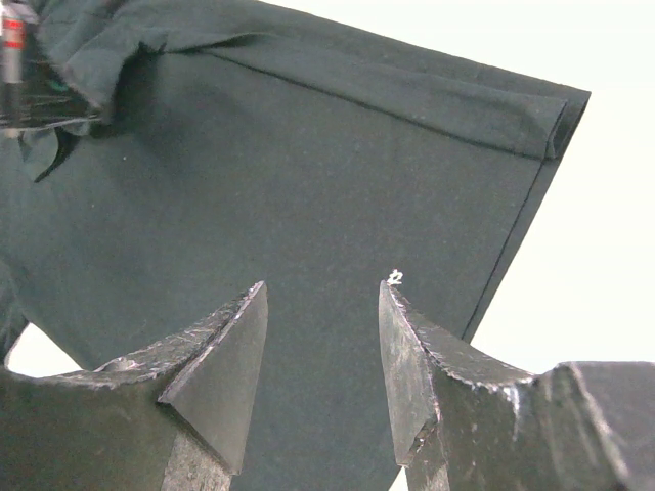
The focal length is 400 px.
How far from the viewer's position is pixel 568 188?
293 millimetres

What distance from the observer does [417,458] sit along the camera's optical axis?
82mm

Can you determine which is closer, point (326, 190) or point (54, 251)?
point (326, 190)

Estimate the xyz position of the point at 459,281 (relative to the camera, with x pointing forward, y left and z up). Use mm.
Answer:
(308, -94, -30)

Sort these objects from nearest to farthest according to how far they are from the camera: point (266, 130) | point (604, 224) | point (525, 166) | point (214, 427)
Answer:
point (214, 427), point (604, 224), point (525, 166), point (266, 130)

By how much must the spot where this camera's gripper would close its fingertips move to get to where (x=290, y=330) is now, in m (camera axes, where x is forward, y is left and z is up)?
(0.196, 0.034, -0.057)

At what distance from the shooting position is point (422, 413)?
7.4cm

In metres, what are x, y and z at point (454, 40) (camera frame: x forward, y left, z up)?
(0.338, -0.101, 0.172)

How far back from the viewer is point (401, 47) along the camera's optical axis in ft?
1.157

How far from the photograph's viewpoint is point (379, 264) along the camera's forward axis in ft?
1.082

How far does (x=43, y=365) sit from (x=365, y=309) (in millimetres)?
366

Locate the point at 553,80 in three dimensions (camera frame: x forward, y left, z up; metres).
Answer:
(0.308, -0.168, 0.126)

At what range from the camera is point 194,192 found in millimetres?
400

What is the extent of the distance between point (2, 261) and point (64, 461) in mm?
561

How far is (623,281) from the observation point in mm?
273

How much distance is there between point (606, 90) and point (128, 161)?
450mm

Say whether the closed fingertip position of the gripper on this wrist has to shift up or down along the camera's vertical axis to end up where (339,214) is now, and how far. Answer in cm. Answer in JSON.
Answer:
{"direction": "up", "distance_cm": 4.3}

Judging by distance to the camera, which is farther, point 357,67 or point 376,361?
point 357,67

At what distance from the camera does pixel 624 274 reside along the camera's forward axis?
0.273 metres

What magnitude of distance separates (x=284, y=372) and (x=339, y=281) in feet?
0.298

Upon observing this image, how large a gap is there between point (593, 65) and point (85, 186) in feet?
1.660

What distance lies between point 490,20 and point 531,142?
0.120 metres

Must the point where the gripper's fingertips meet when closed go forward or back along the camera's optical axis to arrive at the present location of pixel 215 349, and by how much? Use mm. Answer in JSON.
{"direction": "back", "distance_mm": 61}

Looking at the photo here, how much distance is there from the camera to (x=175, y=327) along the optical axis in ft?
1.257

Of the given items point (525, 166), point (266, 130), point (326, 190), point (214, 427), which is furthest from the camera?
point (266, 130)

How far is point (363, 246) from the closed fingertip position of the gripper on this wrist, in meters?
0.190
